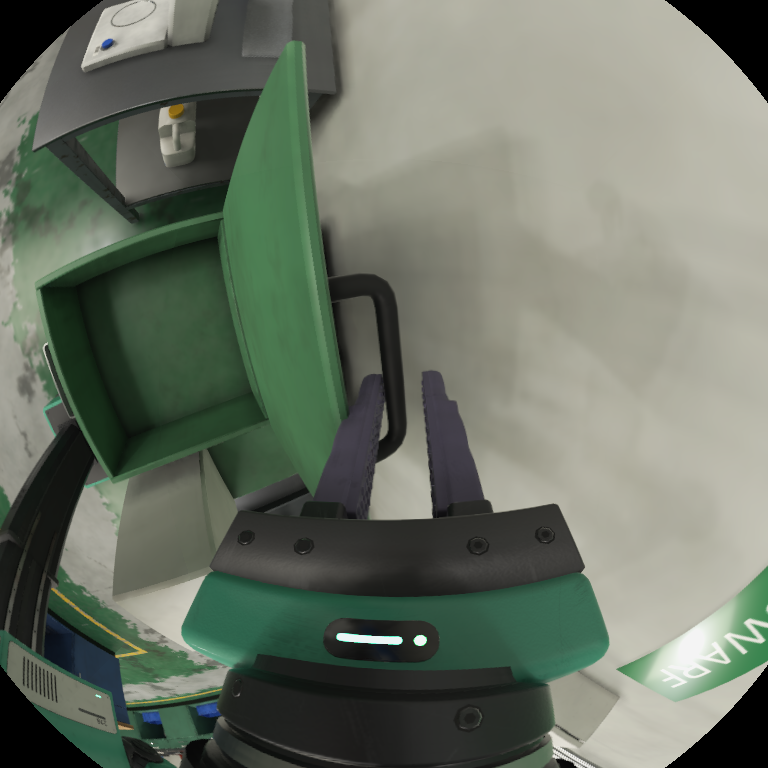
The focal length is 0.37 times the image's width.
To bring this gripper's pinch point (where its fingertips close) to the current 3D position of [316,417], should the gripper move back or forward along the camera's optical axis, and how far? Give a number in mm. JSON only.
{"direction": "back", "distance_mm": 21}

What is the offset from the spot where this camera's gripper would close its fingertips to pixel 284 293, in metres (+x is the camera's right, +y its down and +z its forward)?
(-0.059, -0.044, -0.041)

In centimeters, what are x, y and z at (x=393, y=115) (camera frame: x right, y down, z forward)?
(1.5, -42.1, 31.0)

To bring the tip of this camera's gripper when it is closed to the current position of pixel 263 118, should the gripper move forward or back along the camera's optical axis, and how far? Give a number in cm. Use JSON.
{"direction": "back", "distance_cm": 7.9}

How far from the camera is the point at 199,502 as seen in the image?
0.34 m

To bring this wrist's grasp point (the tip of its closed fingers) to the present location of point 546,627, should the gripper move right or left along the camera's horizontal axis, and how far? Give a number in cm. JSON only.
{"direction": "right", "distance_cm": 1.6}

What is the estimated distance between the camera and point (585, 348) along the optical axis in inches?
9.41

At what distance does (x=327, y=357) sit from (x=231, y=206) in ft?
0.78

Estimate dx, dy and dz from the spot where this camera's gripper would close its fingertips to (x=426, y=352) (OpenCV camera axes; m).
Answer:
(0.058, -0.052, 0.296)

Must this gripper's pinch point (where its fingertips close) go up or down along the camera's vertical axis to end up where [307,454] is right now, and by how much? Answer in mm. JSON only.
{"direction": "down", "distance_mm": 55}

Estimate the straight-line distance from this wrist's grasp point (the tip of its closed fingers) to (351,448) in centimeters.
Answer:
7.3

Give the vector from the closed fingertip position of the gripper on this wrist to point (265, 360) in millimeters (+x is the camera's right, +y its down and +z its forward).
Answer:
(-121, -23, 82)

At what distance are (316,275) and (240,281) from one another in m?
0.22

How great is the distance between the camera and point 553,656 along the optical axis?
0.03 metres

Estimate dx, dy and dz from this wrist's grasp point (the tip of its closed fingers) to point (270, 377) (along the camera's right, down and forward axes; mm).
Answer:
(-117, -7, 86)

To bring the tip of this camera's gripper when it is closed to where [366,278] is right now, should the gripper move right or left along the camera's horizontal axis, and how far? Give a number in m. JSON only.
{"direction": "left", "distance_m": 0.019}

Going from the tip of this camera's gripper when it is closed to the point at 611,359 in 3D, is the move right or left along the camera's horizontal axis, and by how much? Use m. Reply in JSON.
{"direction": "right", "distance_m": 0.210}

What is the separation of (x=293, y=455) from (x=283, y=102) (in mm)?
308

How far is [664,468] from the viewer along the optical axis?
181mm

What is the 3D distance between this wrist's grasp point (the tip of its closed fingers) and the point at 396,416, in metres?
0.02
